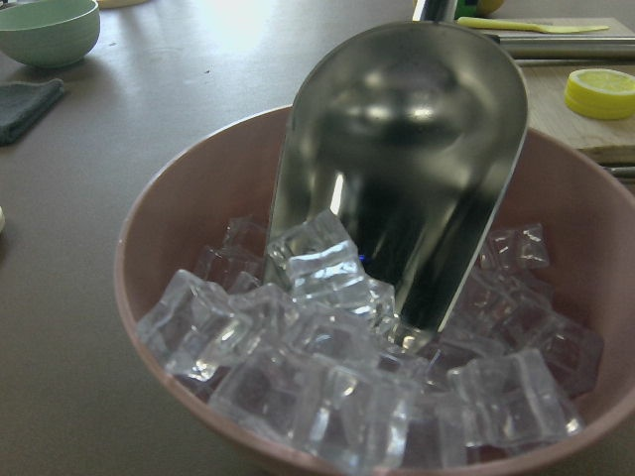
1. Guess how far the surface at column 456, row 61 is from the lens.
193mm, roughly.
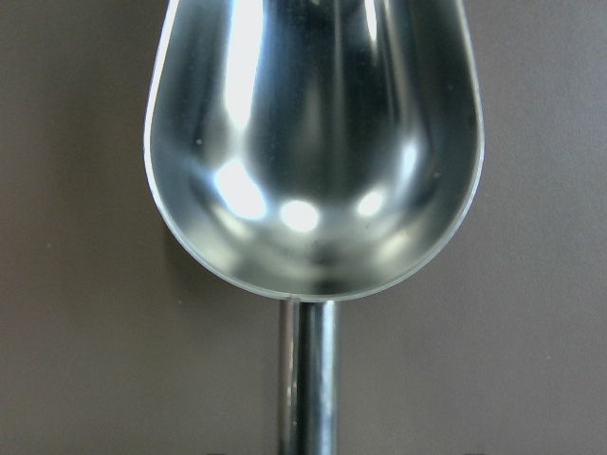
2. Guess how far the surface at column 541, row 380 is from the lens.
179mm, roughly.
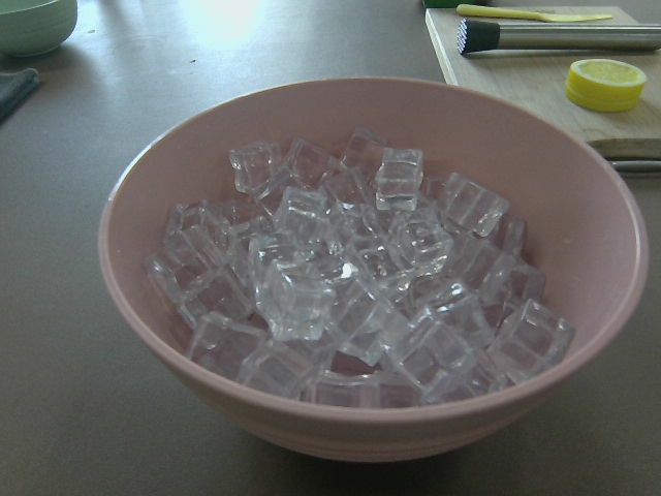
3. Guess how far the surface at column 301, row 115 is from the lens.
249mm, roughly.
